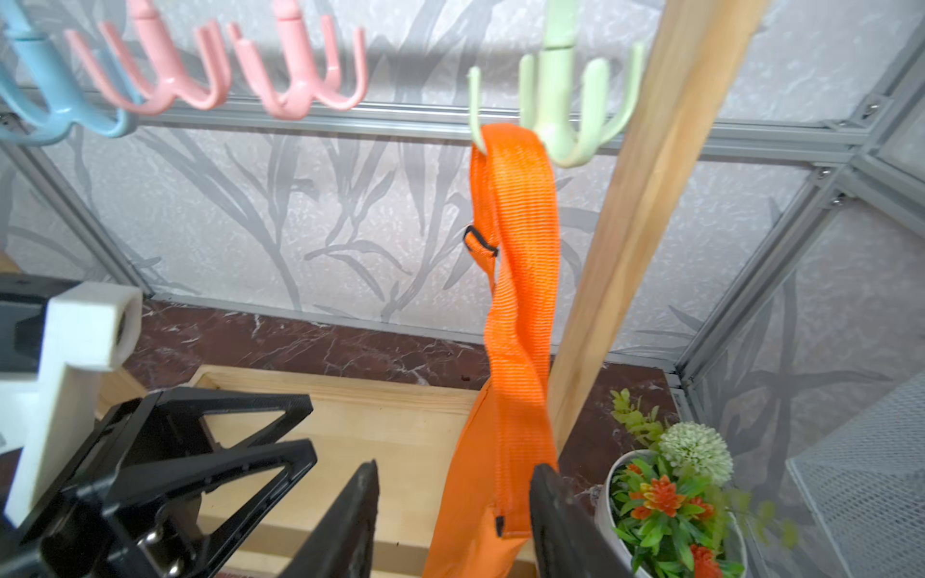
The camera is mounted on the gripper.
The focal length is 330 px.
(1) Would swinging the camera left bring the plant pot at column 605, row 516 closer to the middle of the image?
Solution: no
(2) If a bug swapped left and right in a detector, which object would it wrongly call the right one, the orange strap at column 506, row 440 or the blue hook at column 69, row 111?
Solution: the blue hook
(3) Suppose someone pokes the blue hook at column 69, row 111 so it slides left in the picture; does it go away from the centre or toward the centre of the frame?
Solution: away from the centre
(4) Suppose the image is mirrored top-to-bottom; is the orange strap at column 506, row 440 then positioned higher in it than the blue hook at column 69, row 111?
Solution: yes
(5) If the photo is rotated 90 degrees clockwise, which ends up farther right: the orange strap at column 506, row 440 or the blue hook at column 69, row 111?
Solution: the blue hook
